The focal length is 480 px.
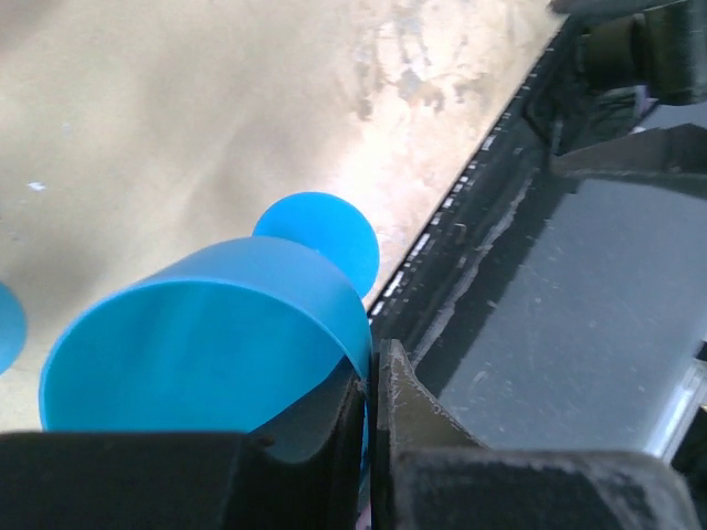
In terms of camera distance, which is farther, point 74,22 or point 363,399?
point 74,22

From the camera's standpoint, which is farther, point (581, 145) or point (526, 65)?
point (581, 145)

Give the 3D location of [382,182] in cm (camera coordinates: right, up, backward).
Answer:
(2.5, 6.7, -38.7)

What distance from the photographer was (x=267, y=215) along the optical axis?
0.893ft

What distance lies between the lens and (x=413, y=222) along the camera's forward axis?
407 mm

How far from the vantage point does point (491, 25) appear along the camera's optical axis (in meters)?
0.41

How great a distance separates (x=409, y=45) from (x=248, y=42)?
128 mm

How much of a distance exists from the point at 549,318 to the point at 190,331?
423 millimetres

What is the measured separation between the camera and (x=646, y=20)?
1.176 feet

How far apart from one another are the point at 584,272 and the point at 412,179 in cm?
24.7

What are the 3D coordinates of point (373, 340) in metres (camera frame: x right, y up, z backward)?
(0.018, -0.064, -0.405)

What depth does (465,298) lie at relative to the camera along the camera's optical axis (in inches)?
17.17

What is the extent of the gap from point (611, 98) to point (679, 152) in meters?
0.33

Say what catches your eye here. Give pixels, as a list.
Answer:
- blue wine glass (206, 331)

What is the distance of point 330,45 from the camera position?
0.35 m

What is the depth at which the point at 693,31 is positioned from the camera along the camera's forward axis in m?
0.33

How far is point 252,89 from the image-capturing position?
1.088 feet
